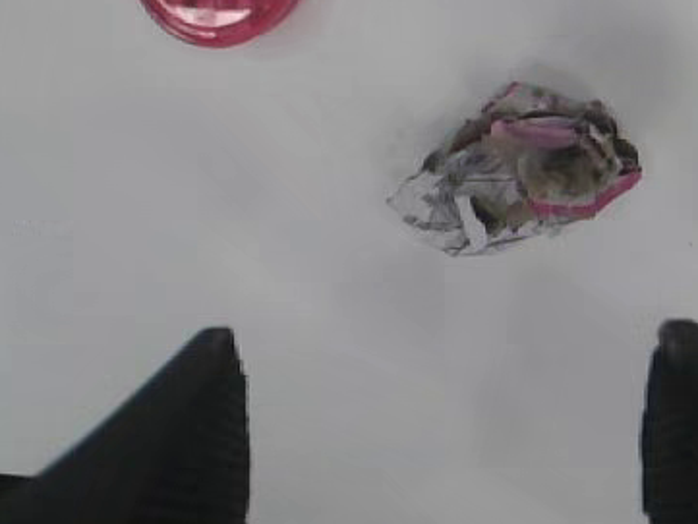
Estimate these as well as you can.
i need the depth for the spot at <147, 486>
Report lengths in cm. Tell me briefly.
Answer:
Looks like 8.9 centimetres.
i need the depth for the crumpled printed-paper wad at <517, 167>
Report lengths in cm. Tell me briefly.
Answer:
Looks like 19.5 centimetres.
i need the depth for the spot at <186, 53>
Report lengths in cm. Tell me briefly.
Answer:
Looks like 22.2 centimetres.
i need the depth for the spot at <244, 234>
Report lengths in cm. Tell me briefly.
Answer:
Looks like 23.5 centimetres.
i need the depth for the spot at <592, 416>
Report lengths in cm. Tell me briefly.
Answer:
Looks like 23.4 centimetres.
